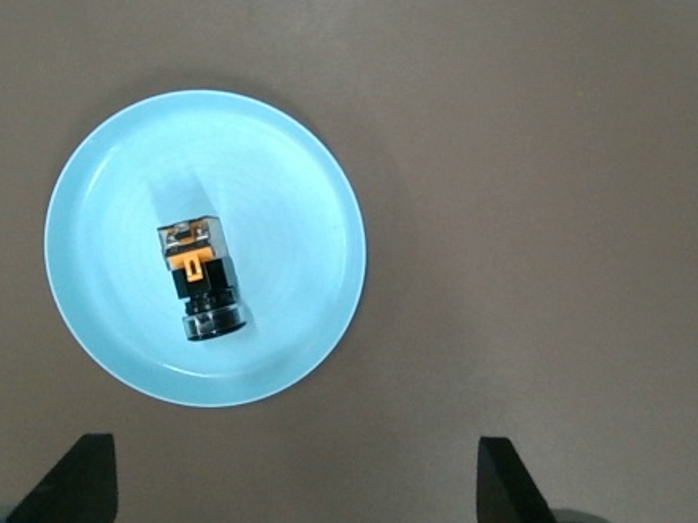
The switch located at [202, 281] sits 338 mm from the camera.
In this image, the depth of the point at [238, 13] is roughly 348 mm.
Looking through the camera, the point at [395, 305] is about 382 mm away.
